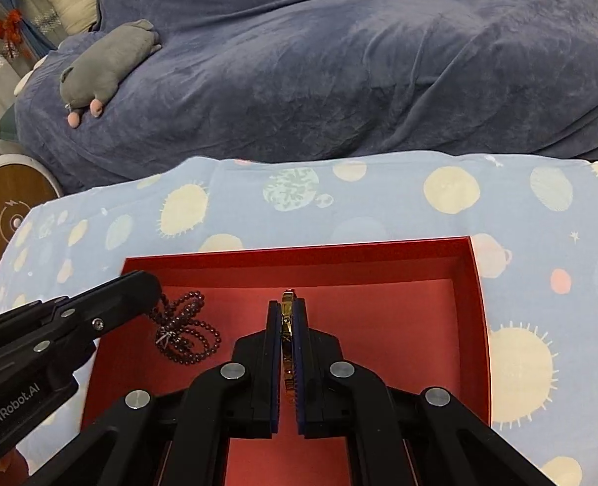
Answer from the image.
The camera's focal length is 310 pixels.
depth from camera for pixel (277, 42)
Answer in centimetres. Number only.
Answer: 59.0
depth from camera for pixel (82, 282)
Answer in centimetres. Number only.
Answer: 29.1
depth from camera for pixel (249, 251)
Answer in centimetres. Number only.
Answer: 18.4
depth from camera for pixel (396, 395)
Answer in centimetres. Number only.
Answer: 7.5
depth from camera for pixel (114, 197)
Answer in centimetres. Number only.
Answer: 35.8
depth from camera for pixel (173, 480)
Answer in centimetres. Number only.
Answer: 4.3
